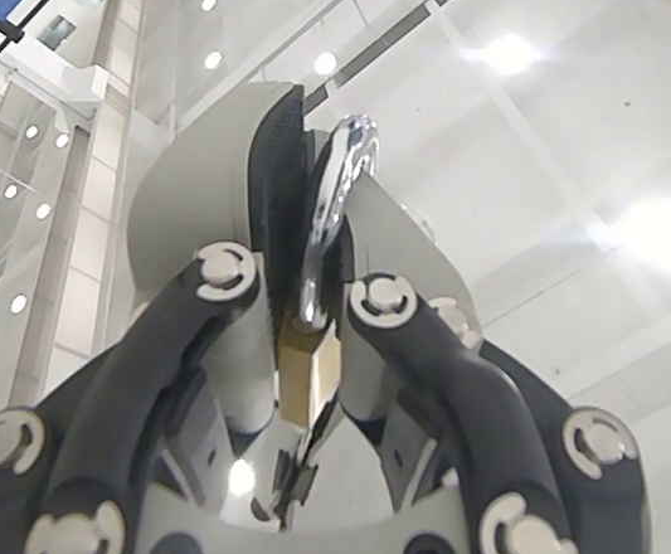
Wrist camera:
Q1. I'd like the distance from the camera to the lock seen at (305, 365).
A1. approx. 124 mm

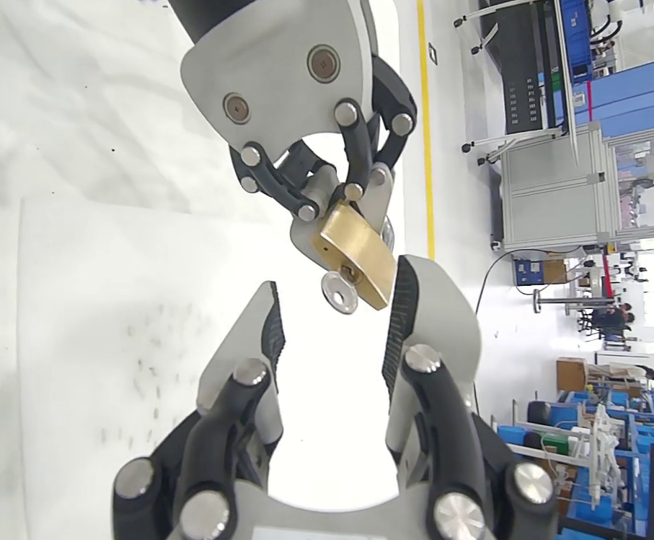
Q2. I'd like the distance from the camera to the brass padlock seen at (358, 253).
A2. approx. 149 mm

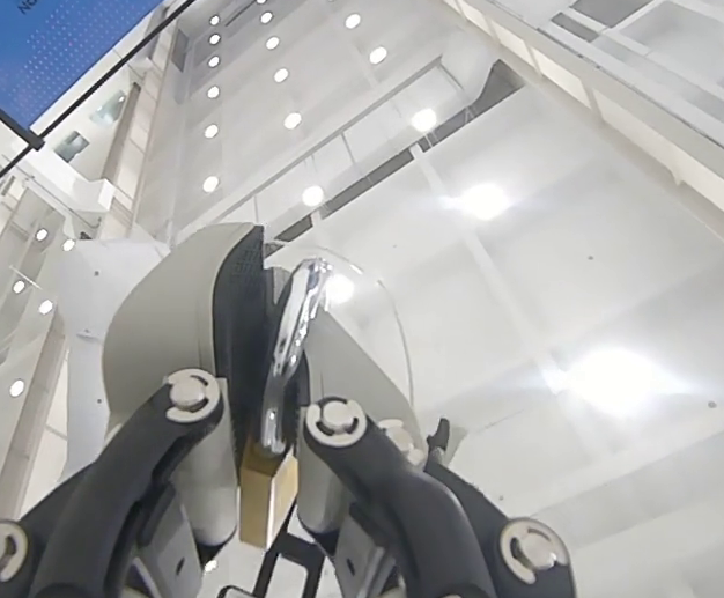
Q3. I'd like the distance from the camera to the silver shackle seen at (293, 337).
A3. approx. 116 mm

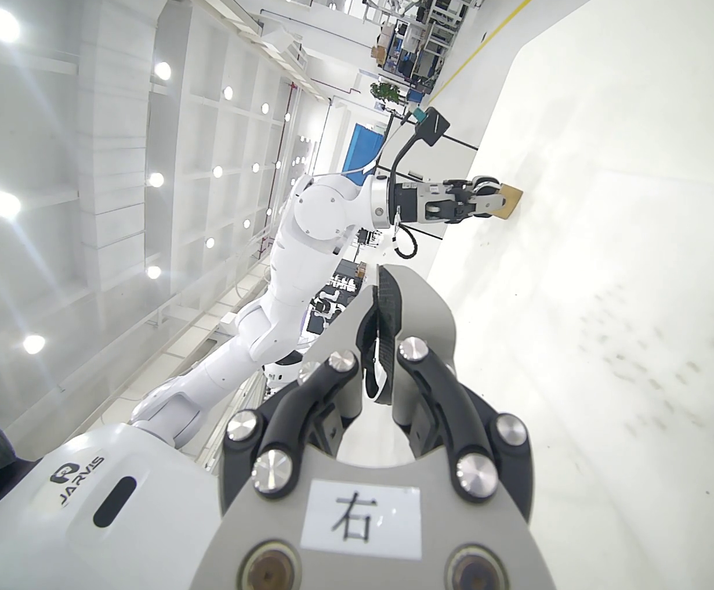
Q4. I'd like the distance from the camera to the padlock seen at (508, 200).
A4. approx. 371 mm

